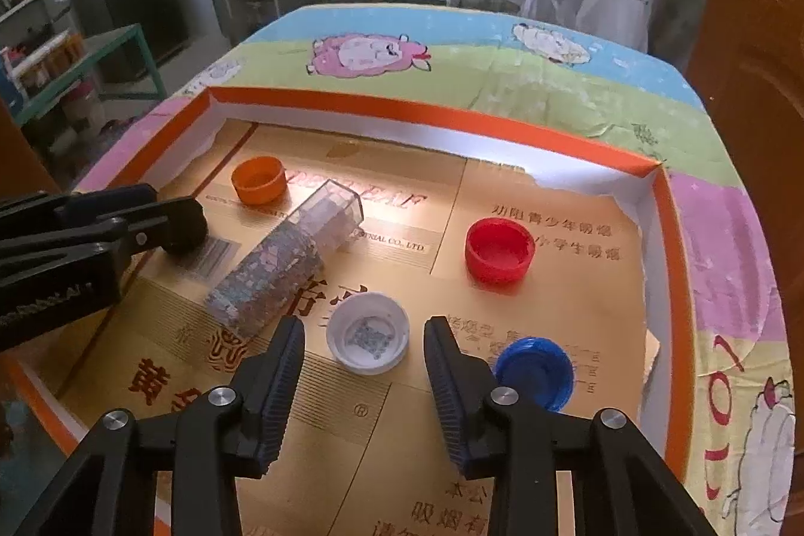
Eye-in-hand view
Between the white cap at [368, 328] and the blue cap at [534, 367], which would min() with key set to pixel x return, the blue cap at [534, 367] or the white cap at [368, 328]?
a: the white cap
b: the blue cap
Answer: a: the white cap
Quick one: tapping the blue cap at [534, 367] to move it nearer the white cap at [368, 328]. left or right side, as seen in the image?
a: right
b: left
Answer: a: right
